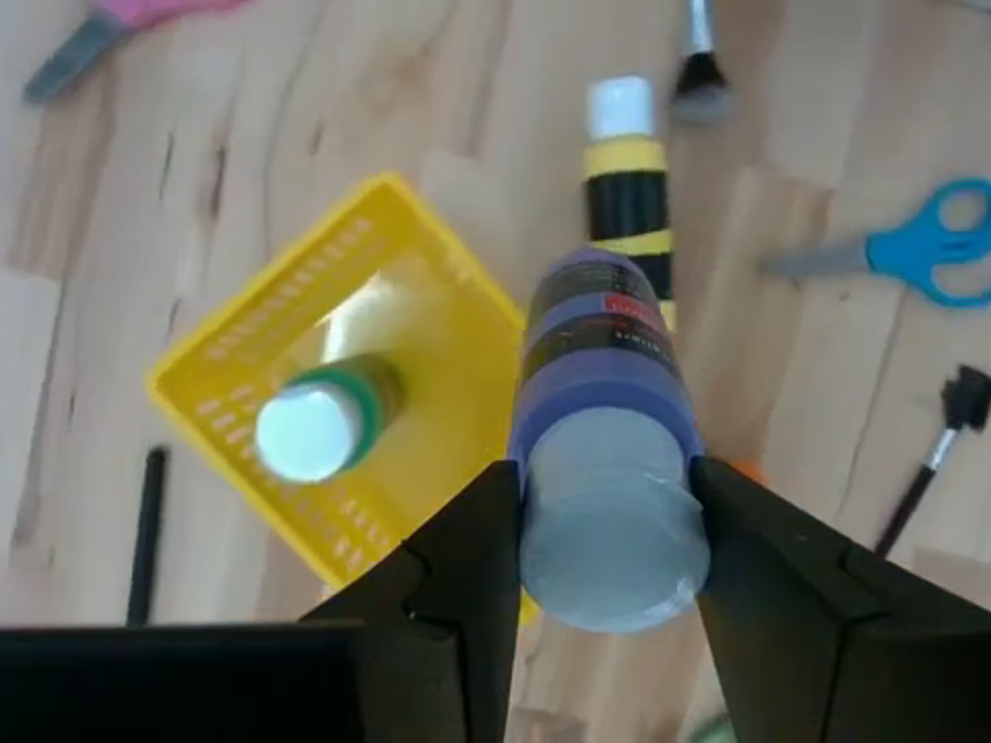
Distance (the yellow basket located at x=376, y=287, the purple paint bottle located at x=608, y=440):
20.6 centimeters.
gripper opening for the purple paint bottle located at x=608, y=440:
3.0 centimeters.
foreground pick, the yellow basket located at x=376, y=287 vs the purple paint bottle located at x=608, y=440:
The purple paint bottle.
